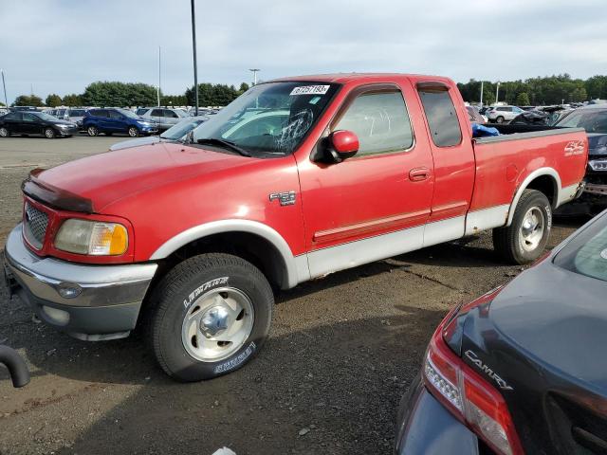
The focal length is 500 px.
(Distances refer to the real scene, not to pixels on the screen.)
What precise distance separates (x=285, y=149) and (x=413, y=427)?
2247mm

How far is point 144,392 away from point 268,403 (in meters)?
0.78

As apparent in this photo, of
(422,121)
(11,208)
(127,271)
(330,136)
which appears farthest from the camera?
(11,208)

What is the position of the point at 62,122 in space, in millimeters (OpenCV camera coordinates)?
(-13091, -5684, 26953)

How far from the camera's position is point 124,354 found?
11.5 feet

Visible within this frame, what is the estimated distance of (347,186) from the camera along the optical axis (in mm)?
3553

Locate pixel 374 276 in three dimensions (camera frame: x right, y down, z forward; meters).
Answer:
(0.70, 0.49, 4.96)

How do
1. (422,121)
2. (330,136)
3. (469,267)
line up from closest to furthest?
(330,136), (422,121), (469,267)

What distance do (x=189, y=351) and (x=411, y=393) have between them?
1.64 m

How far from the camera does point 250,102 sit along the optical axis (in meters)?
4.23

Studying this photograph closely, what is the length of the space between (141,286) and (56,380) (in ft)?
3.24

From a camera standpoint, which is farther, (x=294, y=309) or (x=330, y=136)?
(x=294, y=309)

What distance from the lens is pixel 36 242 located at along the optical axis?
9.90 ft

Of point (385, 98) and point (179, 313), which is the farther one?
point (385, 98)

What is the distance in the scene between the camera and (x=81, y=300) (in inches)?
107

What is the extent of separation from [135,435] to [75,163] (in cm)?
199

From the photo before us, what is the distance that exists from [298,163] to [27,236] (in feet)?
5.91

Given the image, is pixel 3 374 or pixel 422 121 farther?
pixel 422 121

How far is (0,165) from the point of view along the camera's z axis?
13.2 meters

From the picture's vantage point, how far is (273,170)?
3234mm

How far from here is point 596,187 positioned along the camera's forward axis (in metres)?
6.72

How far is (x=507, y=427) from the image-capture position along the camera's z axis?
1.41 m

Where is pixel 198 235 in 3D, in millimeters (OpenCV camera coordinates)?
(-614, 47, 2910)
